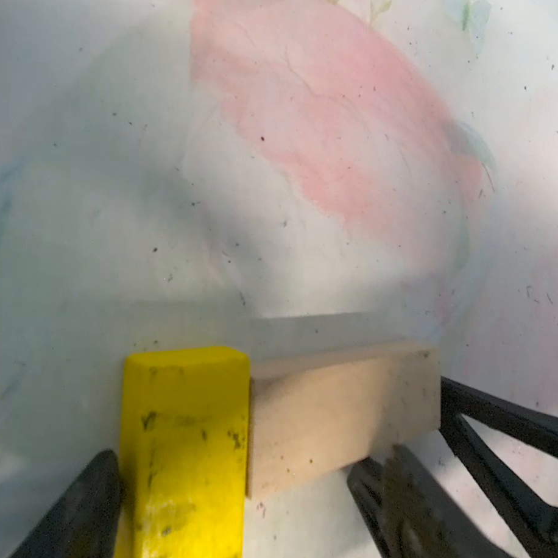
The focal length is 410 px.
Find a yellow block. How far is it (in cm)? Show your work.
Position in the image: (186, 388)
Edges: (119, 451), (247, 456)
Span in the image = sqrt((247 - 119)^2 + (456 - 451)^2) = 128 px
Physical span: about 3.1 cm
Distance = focal length * physical span / span in the image = 410 * 3.1 / 128 = 9.9 cm
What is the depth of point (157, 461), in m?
0.091
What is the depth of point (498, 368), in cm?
21.1
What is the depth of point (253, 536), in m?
0.121
